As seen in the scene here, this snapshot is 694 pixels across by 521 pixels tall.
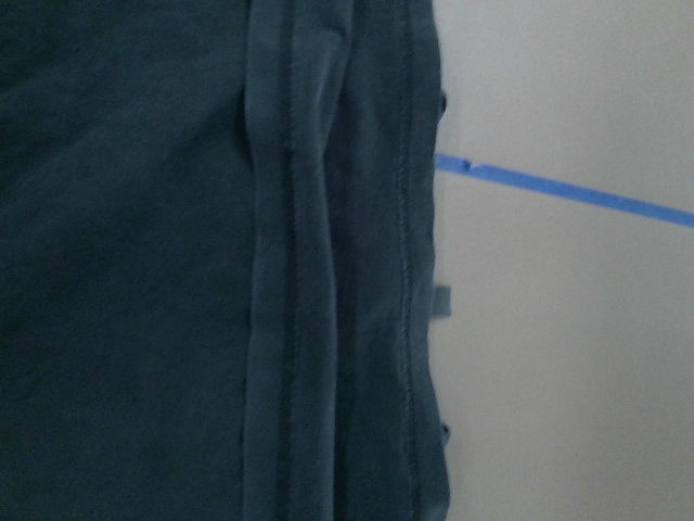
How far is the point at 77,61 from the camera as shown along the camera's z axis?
218 millimetres

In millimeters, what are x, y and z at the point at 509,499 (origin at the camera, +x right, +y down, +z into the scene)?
(87, 130, 271)

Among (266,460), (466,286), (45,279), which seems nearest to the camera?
(45,279)

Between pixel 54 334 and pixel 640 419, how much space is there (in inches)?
12.76

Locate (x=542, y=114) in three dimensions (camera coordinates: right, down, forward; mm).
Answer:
(120, -89, 310)

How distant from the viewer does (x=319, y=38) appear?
0.242 m

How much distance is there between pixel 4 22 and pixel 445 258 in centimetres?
23.1

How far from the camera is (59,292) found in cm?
20.2

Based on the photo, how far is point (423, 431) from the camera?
0.244 metres

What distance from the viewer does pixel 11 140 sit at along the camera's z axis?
20.6 cm

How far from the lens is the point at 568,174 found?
312mm

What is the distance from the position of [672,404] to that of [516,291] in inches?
5.39

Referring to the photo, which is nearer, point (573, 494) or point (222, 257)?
point (222, 257)

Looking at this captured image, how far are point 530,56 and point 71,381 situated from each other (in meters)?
0.307

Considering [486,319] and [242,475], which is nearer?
[242,475]

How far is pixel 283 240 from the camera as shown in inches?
8.93

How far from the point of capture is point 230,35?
237 millimetres

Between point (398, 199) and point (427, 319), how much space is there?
6.4 cm

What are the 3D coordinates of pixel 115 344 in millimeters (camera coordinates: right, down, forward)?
(-97, 36, 210)

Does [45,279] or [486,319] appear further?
[486,319]

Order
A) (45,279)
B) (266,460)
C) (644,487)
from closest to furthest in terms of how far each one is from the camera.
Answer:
(45,279) < (266,460) < (644,487)

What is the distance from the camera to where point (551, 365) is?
11.44 inches

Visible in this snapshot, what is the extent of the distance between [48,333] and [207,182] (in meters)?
0.089
